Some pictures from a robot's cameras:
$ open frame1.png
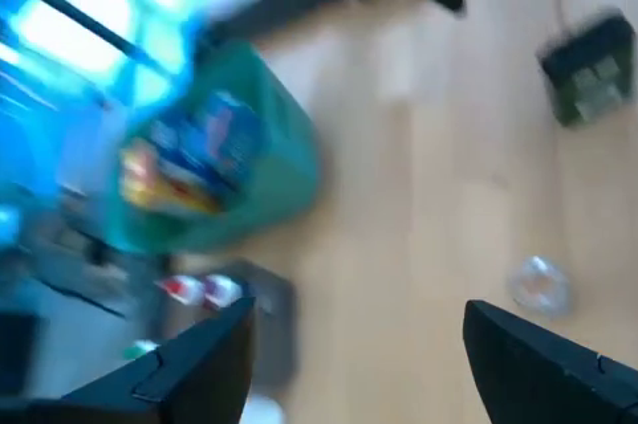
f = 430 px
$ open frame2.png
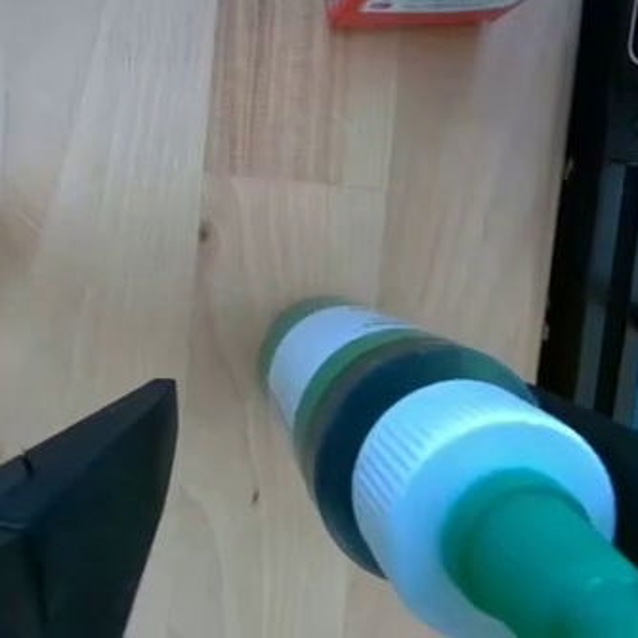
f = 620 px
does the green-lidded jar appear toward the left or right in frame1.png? right
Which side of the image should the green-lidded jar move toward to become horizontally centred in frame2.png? left
